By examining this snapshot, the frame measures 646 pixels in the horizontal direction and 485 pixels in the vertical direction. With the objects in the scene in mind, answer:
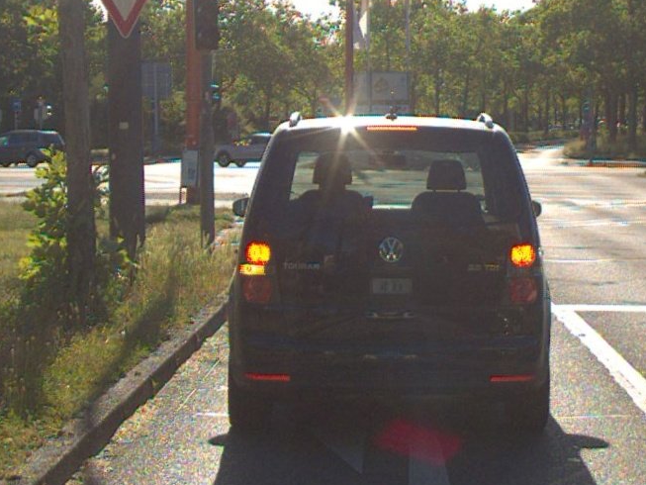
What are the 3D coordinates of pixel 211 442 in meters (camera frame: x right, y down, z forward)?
(-0.57, 0.97, 8.24)

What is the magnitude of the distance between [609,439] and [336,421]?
4.83 feet

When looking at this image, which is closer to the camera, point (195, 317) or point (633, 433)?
point (633, 433)

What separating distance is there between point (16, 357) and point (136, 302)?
11.8 feet

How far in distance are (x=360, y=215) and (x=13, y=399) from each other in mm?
2533

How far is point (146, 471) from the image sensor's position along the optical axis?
7.51 metres

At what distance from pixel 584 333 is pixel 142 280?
3.80 metres

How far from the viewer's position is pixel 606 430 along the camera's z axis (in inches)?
335

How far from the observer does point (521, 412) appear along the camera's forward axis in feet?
27.5

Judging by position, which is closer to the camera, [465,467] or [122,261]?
[465,467]

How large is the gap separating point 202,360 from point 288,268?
3328 mm

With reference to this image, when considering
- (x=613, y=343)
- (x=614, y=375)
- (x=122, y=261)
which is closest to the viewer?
(x=614, y=375)

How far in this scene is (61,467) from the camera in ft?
23.0

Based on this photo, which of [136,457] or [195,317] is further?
[195,317]

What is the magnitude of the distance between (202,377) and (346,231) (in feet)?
8.95

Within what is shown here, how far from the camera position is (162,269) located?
14076mm

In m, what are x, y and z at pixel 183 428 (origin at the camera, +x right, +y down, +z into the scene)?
(-0.74, 0.94, 8.66)

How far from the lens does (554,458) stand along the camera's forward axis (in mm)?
7842

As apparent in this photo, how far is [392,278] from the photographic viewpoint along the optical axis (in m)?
8.02

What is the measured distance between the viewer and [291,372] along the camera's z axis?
8.01 m

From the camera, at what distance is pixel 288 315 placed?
809 cm

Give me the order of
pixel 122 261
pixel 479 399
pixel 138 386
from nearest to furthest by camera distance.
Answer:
pixel 479 399, pixel 138 386, pixel 122 261

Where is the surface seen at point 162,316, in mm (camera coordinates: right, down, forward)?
(-1214, 531, 12262)
